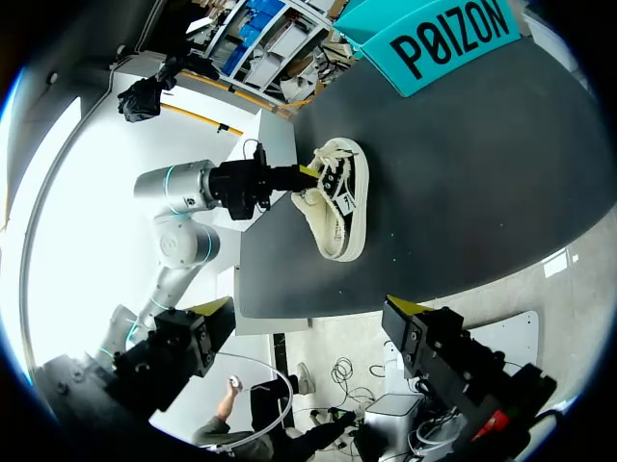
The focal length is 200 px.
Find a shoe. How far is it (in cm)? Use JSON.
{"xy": [333, 207], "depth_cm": 32.6}
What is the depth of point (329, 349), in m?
1.234
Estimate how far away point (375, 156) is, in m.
0.370
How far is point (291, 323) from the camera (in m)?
1.314
